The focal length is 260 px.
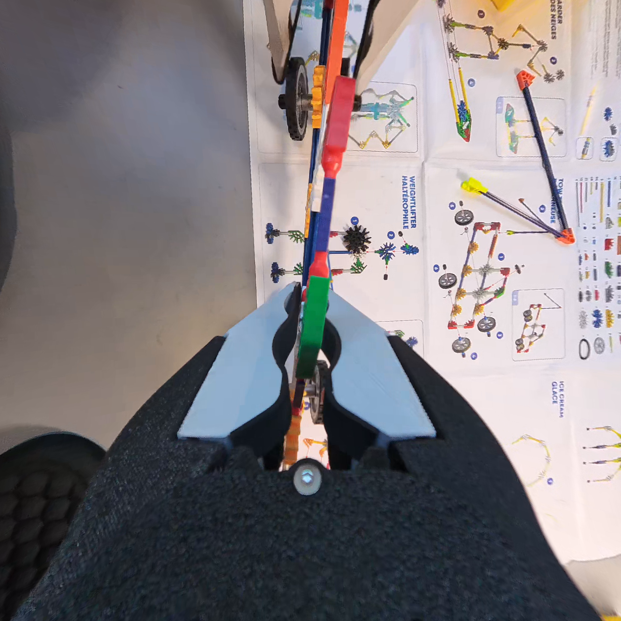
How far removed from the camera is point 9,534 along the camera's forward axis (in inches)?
6.67

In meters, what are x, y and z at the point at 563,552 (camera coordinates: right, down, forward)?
(0.243, 0.232, 0.250)

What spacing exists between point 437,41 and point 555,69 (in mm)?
114

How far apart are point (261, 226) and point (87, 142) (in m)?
0.13

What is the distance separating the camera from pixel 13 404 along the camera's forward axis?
18.5 centimetres

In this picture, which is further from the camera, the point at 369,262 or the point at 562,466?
the point at 562,466

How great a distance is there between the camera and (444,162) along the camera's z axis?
22.3 cm

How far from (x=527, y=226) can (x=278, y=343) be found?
0.27 m

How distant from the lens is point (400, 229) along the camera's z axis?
8.68 inches

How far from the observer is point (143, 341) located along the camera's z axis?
0.20 m

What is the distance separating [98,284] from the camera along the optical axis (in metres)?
0.19

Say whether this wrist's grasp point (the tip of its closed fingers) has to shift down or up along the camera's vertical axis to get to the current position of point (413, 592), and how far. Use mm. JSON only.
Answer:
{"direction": "down", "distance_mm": 56}

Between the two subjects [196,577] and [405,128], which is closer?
[196,577]

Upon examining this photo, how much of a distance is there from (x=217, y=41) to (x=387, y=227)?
190mm

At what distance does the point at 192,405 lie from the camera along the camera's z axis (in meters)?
0.07

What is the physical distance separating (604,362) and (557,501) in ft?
0.46

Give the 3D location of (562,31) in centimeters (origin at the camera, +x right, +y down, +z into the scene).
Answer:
(22.4, -24.8, 23.2)

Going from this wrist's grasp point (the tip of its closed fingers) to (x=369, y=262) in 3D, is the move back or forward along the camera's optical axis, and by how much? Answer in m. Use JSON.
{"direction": "forward", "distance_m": 0.065}

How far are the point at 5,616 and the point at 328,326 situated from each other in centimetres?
29.2

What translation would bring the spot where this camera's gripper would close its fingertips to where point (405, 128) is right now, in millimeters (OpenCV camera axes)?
(79, -137, 65)

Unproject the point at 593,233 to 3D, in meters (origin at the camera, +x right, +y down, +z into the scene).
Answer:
(0.266, -0.072, 0.245)

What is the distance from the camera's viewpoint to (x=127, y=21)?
187mm

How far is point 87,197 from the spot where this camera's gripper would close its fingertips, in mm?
177

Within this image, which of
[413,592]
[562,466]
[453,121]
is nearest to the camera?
[413,592]

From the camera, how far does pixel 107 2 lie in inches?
7.26

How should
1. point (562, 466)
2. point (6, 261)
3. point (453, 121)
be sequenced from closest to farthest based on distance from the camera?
1. point (6, 261)
2. point (453, 121)
3. point (562, 466)
